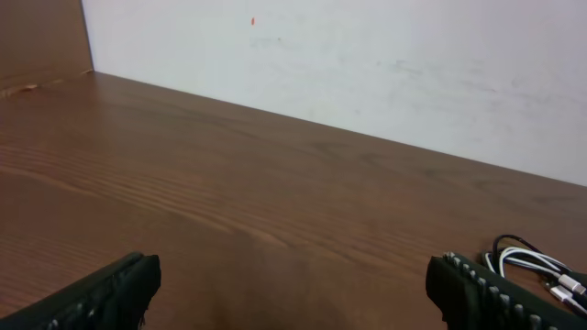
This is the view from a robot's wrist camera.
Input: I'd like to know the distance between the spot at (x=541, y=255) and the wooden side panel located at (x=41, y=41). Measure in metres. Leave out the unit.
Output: 0.850
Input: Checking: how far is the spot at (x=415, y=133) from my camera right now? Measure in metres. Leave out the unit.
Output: 0.599
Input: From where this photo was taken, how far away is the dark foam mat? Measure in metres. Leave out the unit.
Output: not in this picture
